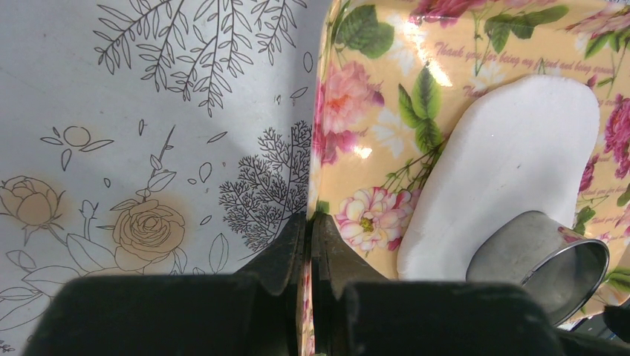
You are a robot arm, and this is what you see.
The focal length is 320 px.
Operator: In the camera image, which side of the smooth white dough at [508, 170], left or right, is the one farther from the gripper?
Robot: Right.
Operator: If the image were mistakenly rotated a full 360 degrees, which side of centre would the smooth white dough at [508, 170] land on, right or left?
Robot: Right.
